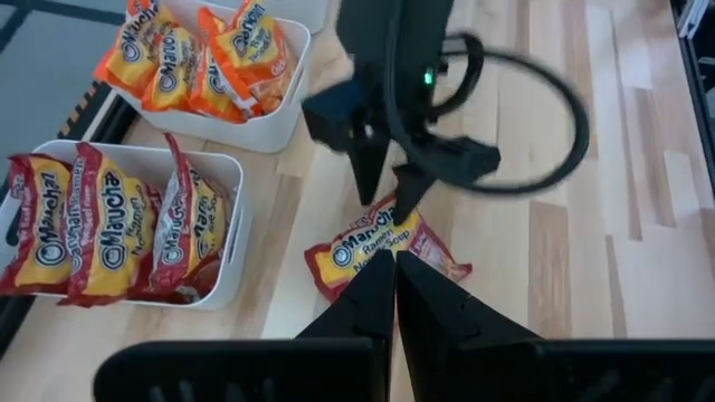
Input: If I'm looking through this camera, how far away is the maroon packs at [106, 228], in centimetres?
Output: That's 27.6 cm.
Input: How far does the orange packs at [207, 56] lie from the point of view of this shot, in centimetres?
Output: 36.3 cm from the camera.
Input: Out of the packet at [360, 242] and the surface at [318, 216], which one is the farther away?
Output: Probably the surface at [318, 216].
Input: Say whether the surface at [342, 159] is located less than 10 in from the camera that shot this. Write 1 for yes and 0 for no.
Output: 0
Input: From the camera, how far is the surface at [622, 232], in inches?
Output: It's roughly 16.3 in from the lens.
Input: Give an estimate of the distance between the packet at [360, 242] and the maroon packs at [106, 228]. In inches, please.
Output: About 8.1 in.
